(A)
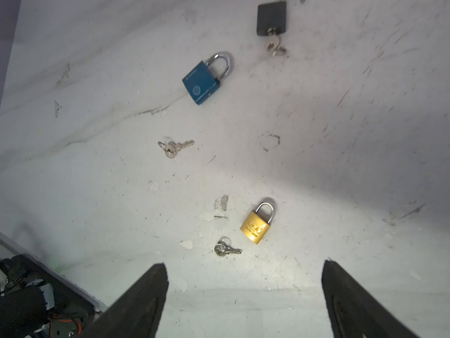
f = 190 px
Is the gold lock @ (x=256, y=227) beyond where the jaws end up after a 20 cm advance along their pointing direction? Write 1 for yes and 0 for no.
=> 0
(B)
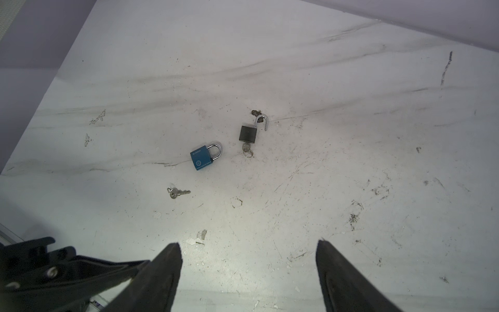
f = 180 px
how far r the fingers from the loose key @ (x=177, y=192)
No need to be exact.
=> ~30 cm
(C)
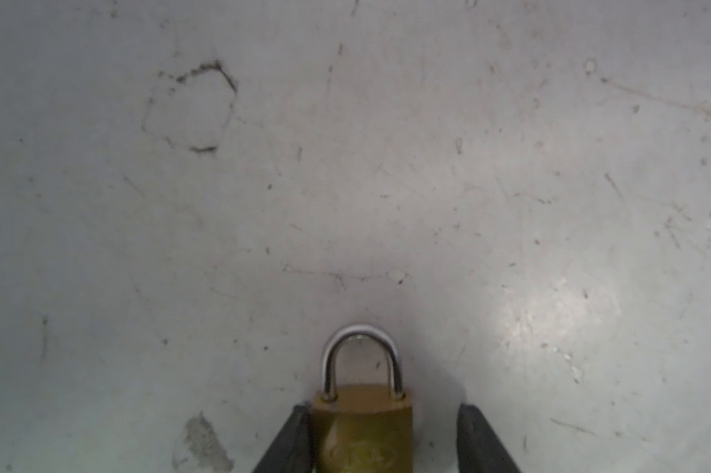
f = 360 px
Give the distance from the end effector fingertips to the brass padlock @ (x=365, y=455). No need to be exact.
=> ~1 cm
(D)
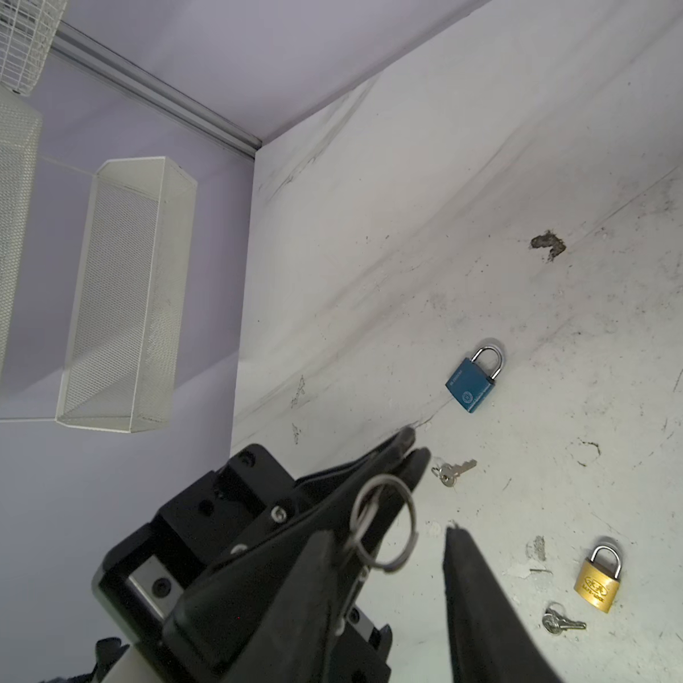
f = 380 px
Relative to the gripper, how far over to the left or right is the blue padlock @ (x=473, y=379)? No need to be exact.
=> 9 cm right
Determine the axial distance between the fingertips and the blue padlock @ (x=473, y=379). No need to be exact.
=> ~24 cm
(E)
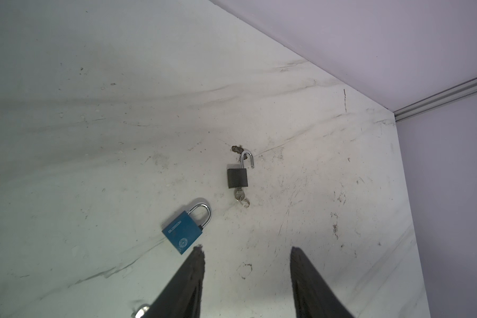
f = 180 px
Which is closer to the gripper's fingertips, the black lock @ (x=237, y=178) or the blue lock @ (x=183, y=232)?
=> The blue lock
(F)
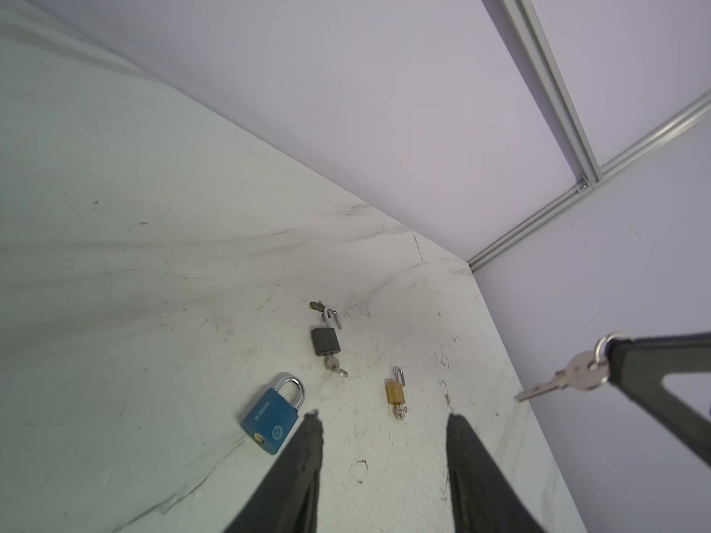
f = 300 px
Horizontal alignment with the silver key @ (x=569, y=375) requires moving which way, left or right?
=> Right
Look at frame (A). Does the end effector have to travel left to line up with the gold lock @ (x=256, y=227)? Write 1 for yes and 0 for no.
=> 0
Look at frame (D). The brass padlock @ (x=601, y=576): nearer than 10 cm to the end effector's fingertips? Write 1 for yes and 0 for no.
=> 0
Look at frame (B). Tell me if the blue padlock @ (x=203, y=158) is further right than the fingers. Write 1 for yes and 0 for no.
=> 0
